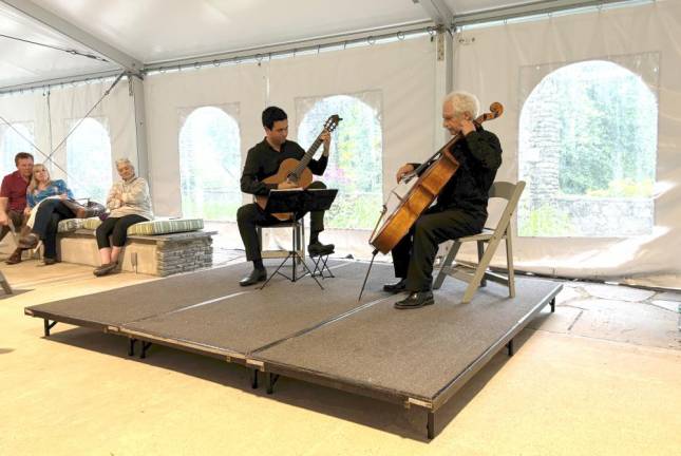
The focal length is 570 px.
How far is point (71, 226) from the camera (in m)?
5.934
